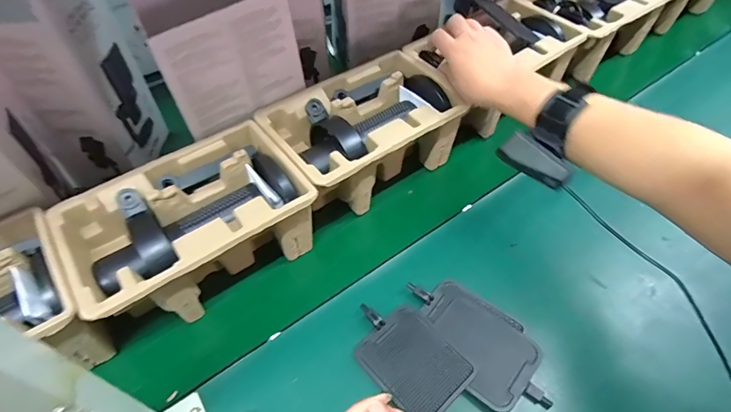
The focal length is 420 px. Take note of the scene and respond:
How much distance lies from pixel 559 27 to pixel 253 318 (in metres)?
0.572

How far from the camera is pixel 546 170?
41.0 centimetres

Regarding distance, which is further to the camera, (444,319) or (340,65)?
(340,65)

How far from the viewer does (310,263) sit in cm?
51.1

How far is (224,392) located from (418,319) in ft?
0.657

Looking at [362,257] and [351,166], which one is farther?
[362,257]

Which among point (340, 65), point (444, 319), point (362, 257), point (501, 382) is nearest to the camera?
point (501, 382)

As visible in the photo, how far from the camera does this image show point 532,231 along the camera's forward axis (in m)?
0.503

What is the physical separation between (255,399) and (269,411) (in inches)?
0.66

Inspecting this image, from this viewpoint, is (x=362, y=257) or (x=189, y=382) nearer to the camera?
(x=189, y=382)

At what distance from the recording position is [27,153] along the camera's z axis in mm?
425

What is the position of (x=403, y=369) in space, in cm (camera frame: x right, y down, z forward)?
(3.7, 15.7, 40.5)

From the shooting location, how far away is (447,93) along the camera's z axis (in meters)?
0.535

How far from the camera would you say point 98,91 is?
47.2 centimetres

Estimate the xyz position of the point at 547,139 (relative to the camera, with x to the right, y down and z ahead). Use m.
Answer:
(0.181, -0.066, 0.417)

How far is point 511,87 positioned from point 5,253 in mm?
508

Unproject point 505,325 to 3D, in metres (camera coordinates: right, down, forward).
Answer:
(0.140, 0.120, 0.421)

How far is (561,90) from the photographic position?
40.6 cm

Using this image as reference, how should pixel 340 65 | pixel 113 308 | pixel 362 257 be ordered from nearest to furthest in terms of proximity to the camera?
pixel 113 308, pixel 362 257, pixel 340 65

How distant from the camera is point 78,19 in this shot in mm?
445

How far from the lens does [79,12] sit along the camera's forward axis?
0.446 meters

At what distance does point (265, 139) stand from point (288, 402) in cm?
27.5

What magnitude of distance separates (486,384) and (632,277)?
0.202 meters
